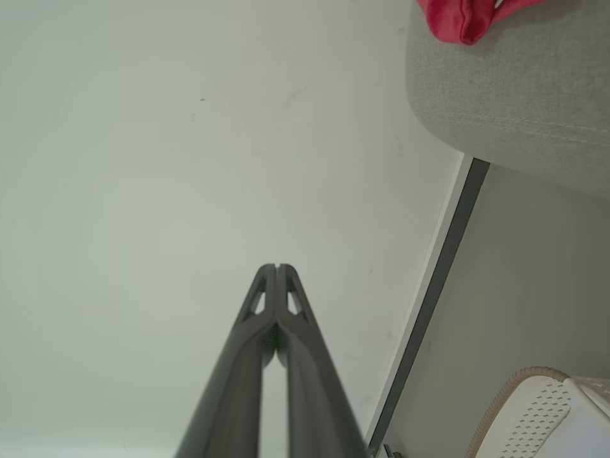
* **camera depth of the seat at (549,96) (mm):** 194
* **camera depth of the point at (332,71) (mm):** 581
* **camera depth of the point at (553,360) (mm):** 510
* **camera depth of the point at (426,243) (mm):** 737
